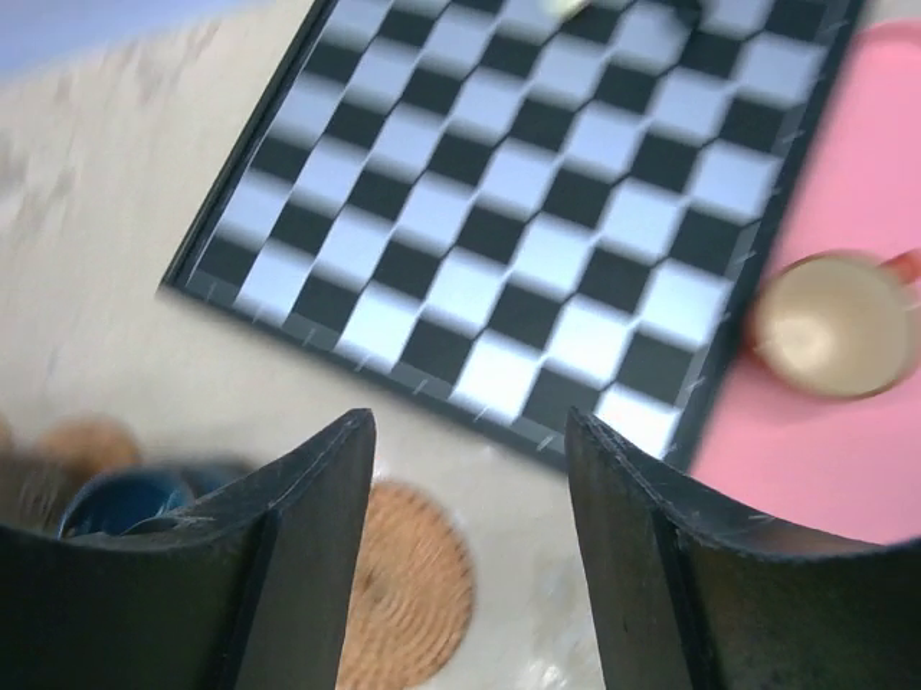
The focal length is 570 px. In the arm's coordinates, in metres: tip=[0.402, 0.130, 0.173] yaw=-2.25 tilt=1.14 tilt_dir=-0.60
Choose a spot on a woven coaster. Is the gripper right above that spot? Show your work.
Woven coaster: at (410, 610)
Spot straight below the gripper: (522, 462)
Error right in the picture ≈ -0.059 m
Error up in the picture ≈ -0.075 m
Picture right, in the arm's axes = (cos(yaw), sin(yaw)) = (cos(-2.25), sin(-2.25)) = (-0.628, -0.778)
Picture up, in the arm's axes = (-sin(yaw), cos(yaw)) = (0.778, -0.628)
Move = error right × picture right + error up × picture up = -0.059 × (-0.628, -0.778) + (-0.075) × (0.778, -0.628) = (-0.021, 0.093) m
Goal = tip + move = (0.402, 0.130) + (-0.021, 0.093) = (0.381, 0.223) m
Length of the move = √((-0.021)² + 0.093²) = 0.095 m
Lined up (within 0.02 m)? 0.095 ≥ 0.02, so no
